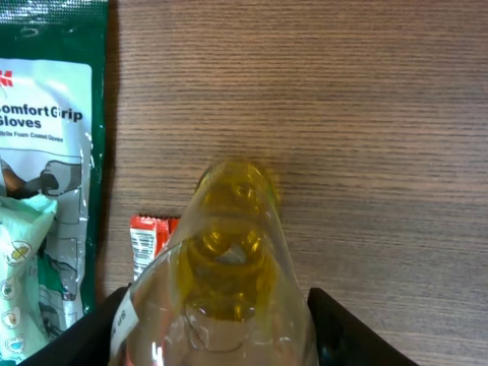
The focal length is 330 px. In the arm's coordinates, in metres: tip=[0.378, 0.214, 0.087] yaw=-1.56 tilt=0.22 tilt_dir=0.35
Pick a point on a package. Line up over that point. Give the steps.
Package: at (1, 60)
Going straight down, the gripper lands at: (234, 205)
Error right in the image ≈ -0.120 m
Error up in the image ≈ 0.079 m
Image right, in the arm's axes = (cos(yaw), sin(yaw)) = (cos(-1.56), sin(-1.56)) = (0.011, -1.000)
Image up, in the arm's axes = (-sin(yaw), cos(yaw)) = (1.000, 0.011)
Move = error right × image right + error up × image up = -0.120 × (0.011, -1.000) + 0.079 × (1.000, 0.011) = (0.078, 0.121) m
New position = tip + move = (0.378, 0.214) + (0.078, 0.121) = (0.456, 0.335) m
Distance to move = √(0.078² + 0.121²) = 0.144 m
Lined up to begin with (within 0.02 m)? 0.144 ≥ 0.02, so no
